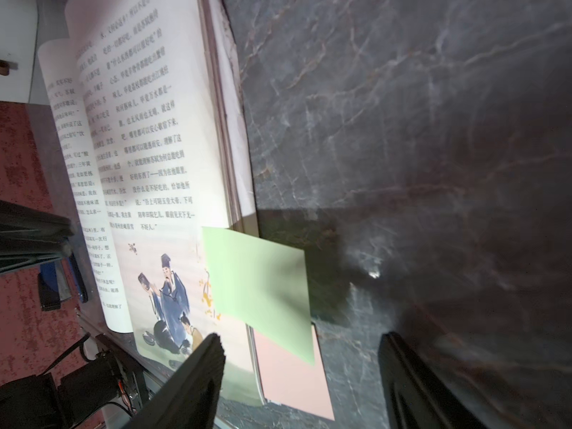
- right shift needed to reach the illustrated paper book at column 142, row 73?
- no
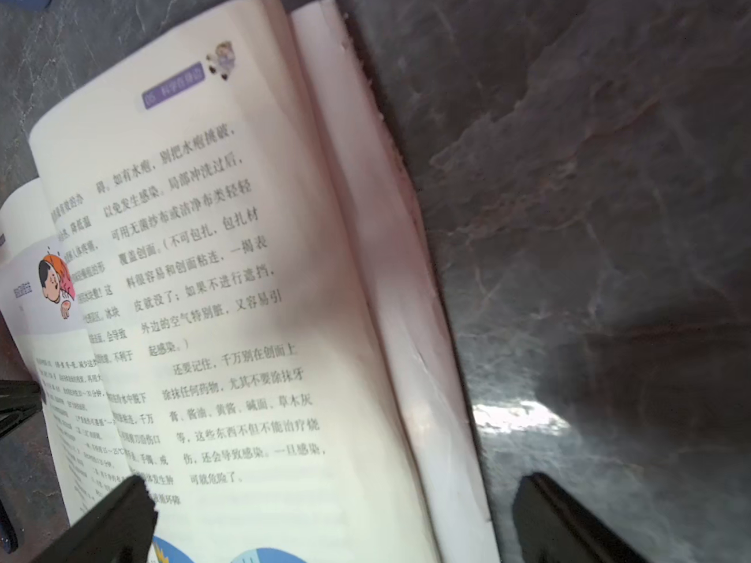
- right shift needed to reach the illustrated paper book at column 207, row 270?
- no
